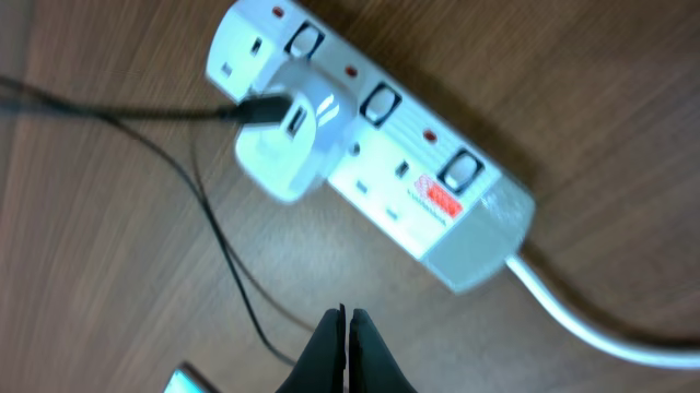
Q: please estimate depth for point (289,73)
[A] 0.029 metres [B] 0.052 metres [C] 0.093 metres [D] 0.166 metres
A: D
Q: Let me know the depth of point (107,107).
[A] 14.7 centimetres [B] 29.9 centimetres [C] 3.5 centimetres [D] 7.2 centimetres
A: B
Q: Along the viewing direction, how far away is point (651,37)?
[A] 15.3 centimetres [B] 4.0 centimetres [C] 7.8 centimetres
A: A
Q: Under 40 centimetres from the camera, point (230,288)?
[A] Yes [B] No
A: A
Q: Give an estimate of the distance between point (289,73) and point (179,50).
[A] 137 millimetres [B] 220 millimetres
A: A
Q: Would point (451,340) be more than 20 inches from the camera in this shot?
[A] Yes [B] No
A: B
